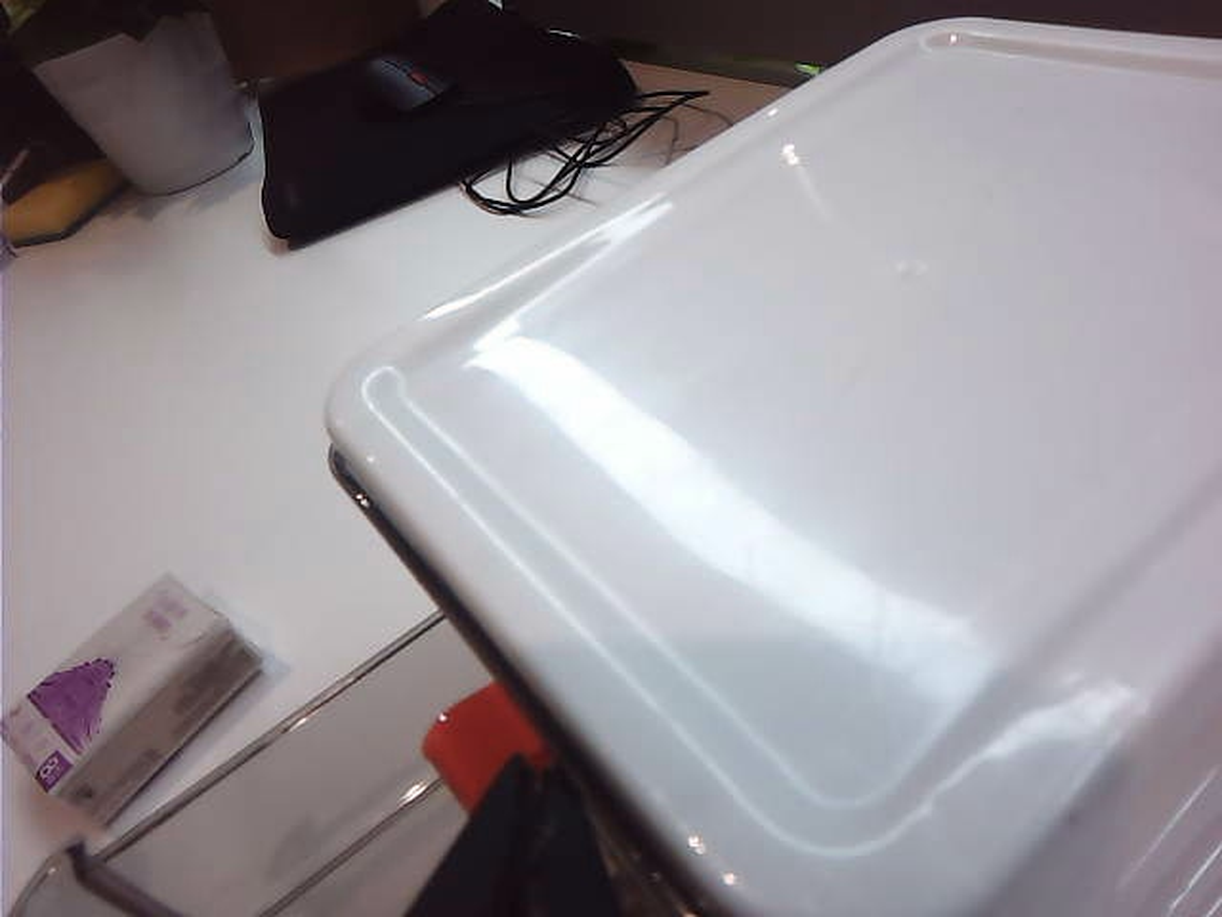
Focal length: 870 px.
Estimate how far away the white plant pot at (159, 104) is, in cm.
75.5
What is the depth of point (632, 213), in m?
0.172
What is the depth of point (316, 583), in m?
0.364
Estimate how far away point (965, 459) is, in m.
0.108
